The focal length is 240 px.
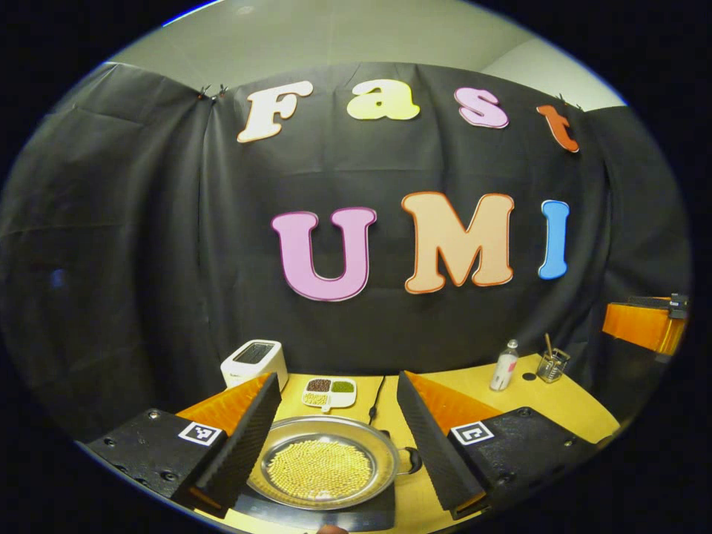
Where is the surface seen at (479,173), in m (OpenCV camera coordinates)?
(0.351, -0.298, 0.553)

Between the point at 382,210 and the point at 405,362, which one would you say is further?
the point at 405,362

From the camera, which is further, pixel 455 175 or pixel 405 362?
pixel 405 362

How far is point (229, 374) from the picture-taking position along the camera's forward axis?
46.9 centimetres

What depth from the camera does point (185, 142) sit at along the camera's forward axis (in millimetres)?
590

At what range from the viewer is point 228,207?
686 mm

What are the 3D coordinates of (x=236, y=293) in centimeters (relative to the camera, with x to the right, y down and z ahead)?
(-39.8, 9.9, 71.4)

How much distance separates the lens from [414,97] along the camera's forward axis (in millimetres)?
542

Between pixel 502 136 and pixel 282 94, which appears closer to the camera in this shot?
pixel 502 136

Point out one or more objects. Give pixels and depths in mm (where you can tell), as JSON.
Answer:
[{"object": "black induction cooktop", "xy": [384, 509]}, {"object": "wooden table", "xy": [532, 400]}, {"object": "steel pot", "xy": [321, 465]}, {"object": "cable", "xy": [375, 396]}, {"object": "stick", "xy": [548, 343]}, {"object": "white toaster", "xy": [254, 361], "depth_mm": 538}]

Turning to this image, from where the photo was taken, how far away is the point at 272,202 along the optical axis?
26.30 inches

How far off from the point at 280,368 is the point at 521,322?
0.80m

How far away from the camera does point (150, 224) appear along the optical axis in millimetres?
527

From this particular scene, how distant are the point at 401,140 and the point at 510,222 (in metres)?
0.40

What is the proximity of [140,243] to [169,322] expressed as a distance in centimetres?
31.6

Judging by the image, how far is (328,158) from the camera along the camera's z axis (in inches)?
24.28

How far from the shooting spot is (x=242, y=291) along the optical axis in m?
0.71

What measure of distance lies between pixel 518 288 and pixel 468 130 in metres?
0.56
